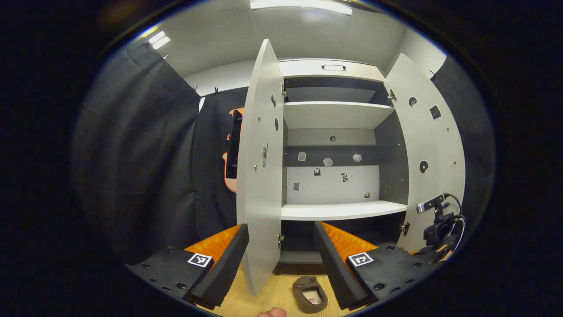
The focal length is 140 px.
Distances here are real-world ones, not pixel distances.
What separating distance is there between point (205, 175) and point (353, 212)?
1.060 meters

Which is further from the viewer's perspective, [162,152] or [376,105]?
[162,152]

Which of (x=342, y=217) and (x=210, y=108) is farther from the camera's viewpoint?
(x=210, y=108)

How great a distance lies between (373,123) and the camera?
26.02 inches

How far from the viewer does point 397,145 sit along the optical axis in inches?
19.37

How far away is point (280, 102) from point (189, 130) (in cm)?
88.1

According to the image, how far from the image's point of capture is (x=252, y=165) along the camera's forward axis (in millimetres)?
226

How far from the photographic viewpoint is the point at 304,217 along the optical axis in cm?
49.3

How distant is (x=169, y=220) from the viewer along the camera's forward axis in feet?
2.093

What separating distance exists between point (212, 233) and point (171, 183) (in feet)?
1.980

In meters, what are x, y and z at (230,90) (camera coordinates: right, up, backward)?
(-0.504, 0.807, -1.181)

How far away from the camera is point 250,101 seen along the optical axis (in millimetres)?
226

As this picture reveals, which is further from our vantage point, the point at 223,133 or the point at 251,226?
the point at 223,133

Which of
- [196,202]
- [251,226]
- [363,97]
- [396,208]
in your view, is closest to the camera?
[251,226]

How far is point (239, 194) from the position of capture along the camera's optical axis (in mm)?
198

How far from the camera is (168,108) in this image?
0.672m

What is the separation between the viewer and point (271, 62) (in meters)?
0.346

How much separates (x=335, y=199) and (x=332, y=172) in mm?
175

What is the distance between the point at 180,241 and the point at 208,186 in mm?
570

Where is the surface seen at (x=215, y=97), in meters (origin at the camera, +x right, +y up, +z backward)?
(-0.657, 0.726, -1.176)

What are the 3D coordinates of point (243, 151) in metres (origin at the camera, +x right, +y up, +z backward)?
(-0.056, 0.016, -0.209)

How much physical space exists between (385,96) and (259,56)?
2.115 feet

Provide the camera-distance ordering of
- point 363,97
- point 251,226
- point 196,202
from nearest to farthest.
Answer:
point 251,226
point 363,97
point 196,202
